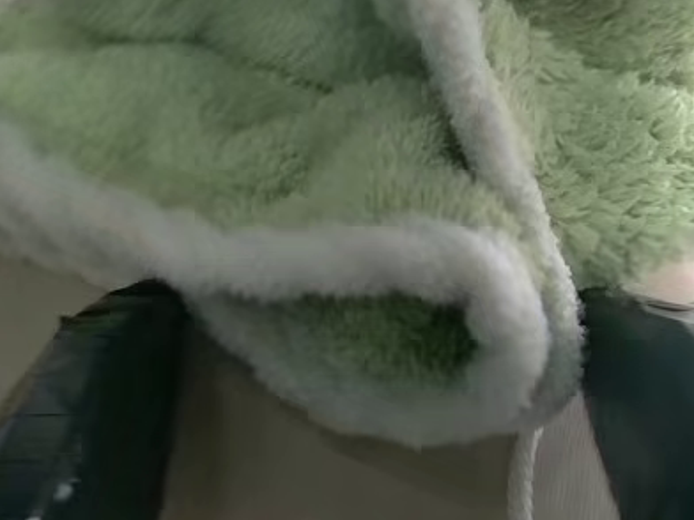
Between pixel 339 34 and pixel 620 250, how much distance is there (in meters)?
0.047

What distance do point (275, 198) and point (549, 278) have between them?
0.108ft

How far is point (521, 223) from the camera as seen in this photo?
7.6 centimetres

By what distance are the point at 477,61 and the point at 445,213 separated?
0.018 meters

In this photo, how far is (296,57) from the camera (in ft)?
0.306

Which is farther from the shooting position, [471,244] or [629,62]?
[629,62]

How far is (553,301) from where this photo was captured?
0.078m

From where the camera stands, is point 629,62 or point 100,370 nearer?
point 100,370

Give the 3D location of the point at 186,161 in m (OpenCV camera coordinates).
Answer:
(-0.021, -0.013, 0.088)

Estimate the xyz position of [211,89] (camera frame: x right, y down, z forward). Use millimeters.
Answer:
(-18, -23, 93)

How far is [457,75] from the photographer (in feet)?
0.259

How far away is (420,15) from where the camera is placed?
0.079 m

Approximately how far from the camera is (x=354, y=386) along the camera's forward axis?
8.8 centimetres

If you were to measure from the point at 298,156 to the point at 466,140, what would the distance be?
2.1 centimetres

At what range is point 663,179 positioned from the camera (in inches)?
3.94

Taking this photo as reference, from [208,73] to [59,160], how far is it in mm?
24

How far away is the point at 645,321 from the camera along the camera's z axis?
8.1 cm

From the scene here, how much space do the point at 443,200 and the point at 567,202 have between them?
0.030 meters

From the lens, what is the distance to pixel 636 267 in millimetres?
96

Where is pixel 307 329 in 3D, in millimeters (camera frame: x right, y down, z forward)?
(-5, 9, 91)
